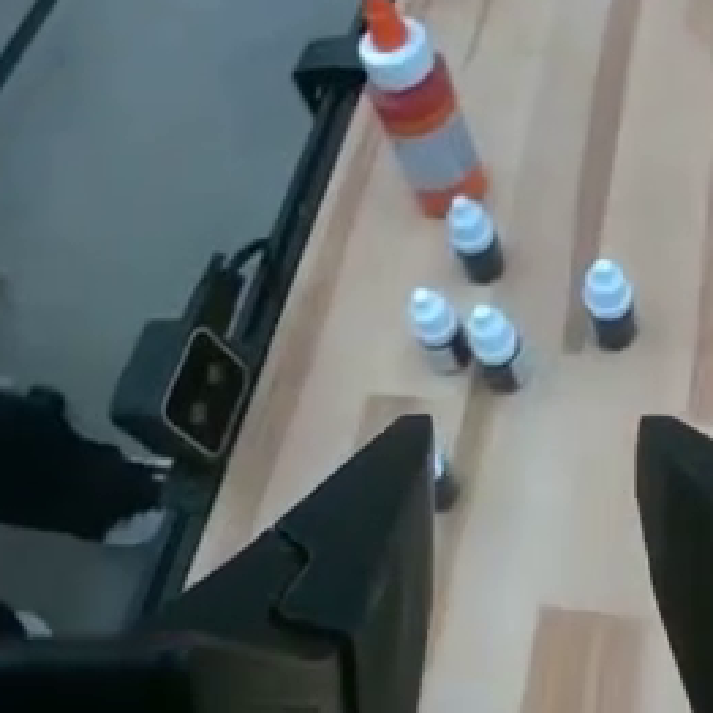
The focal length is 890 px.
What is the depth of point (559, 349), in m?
0.364
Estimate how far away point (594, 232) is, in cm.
39.1
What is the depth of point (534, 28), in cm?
47.1
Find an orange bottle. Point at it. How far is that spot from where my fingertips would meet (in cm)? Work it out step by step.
Where the fingertips would meet: pixel (536, 448), depth ≈ 10.9 cm
Orange bottle: pixel (409, 88), depth ≈ 35.1 cm
Ahead = object depth - fingertip depth = 35.1 - 10.9 = 24.2 cm
Right of the fingertips ≈ -2.7 cm
Down from the fingertips ≈ -10.1 cm
Total distance = √(ahead² + right² + down²) = √(24.2² + (-2.7)² + (-10.1)²) = 26.4 cm
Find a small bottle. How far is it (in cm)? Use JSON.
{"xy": [477, 246], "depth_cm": 36.9}
